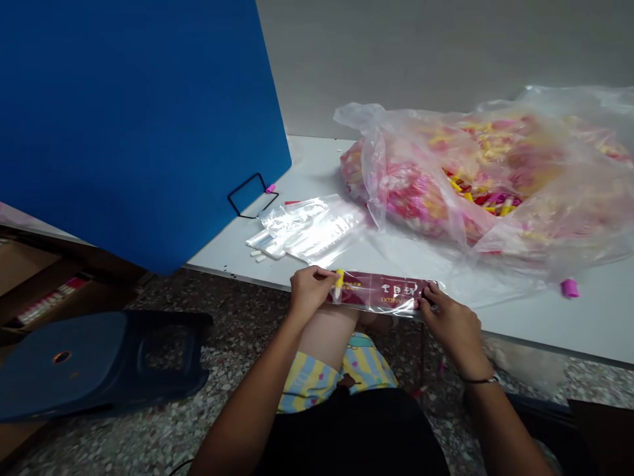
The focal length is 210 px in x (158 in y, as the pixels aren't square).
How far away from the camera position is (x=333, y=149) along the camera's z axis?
85.6 centimetres

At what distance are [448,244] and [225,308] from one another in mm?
1032

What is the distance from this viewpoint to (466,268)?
40.1 cm

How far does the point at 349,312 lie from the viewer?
1.388ft

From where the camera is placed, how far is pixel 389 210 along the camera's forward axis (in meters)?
0.477

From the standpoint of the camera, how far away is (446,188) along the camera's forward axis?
418 mm

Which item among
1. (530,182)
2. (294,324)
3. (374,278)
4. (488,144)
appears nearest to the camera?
(294,324)

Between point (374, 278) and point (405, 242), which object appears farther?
point (405, 242)

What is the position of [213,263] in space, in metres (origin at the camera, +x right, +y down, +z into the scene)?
(-0.221, 0.074, 0.460)

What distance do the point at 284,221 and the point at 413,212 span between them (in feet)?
0.972

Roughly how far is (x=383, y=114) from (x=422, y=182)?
9.92 inches

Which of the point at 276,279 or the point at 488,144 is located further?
the point at 488,144

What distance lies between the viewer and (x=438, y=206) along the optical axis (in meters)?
0.433

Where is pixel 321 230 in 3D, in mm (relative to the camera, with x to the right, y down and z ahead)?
(12, -24, 494)

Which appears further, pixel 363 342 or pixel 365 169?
pixel 365 169

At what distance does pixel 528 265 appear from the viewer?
0.367 m

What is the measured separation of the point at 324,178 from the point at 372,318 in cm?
60.8

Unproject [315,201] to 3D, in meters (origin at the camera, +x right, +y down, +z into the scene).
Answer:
(-0.003, -0.129, 0.556)

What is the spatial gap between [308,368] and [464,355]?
23.2 centimetres

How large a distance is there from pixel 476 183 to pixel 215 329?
121.6 centimetres

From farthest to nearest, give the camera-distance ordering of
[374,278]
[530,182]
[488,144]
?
[488,144] → [530,182] → [374,278]

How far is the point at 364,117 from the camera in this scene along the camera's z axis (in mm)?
471

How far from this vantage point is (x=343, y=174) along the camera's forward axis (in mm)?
620
